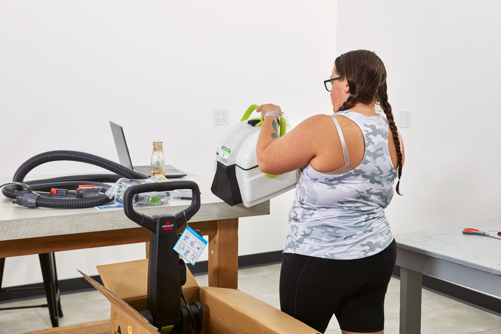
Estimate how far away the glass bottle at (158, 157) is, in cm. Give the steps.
Edges: (158, 141), (158, 174)
Real span ≈ 13.4 cm
Span in pixels = 174 − 141 = 33 px
Focal length ≈ 460 px
Depth = focal length × real span ÷ span in pixels = 460 × 13.4 ÷ 33 = 186.8 cm
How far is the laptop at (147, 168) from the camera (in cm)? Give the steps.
Edges: (109, 121), (184, 176)
Real span ≈ 42.8 cm
Span in pixels = √((184 − 109)² + (176 − 121)²) = 93 px
Depth = focal length × real span ÷ span in pixels = 460 × 42.8 ÷ 93 = 211.7 cm
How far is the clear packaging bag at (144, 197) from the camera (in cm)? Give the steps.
Edges: (104, 193), (179, 193)
Real span ≈ 24.3 cm
Span in pixels = 179 − 104 = 75 px
Depth = focal length × real span ÷ span in pixels = 460 × 24.3 ÷ 75 = 149.0 cm
